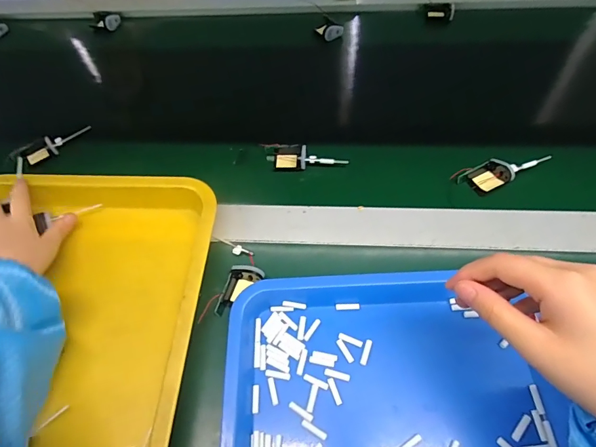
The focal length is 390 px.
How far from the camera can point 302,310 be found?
1.258 ft

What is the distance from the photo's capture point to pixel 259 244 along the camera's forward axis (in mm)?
428

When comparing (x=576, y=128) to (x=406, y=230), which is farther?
(x=576, y=128)

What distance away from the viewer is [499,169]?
18.16 inches

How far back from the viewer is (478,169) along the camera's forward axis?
479mm

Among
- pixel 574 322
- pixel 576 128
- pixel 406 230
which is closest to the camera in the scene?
pixel 574 322

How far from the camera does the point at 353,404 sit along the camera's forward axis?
1.107 ft

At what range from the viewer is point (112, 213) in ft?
1.470

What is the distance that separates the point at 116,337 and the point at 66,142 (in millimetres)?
306

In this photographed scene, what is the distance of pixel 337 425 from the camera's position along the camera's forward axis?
32.9 centimetres

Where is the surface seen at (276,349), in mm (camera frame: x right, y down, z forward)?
(-20, 116, 365)

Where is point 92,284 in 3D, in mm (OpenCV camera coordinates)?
(-212, 63, 407)

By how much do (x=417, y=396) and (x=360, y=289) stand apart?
0.349 feet

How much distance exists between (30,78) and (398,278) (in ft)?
3.682

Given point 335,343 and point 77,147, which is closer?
point 335,343

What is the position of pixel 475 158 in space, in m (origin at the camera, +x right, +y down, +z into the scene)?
(0.234, -0.085, 0.517)

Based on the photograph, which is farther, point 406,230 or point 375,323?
point 406,230

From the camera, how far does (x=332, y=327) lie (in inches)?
14.68

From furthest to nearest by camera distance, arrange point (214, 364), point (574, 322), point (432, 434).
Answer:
1. point (214, 364)
2. point (432, 434)
3. point (574, 322)

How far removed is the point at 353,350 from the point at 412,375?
0.179 ft

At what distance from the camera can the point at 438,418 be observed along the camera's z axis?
12.93 inches

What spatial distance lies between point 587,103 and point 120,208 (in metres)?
1.156

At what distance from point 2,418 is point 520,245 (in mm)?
481
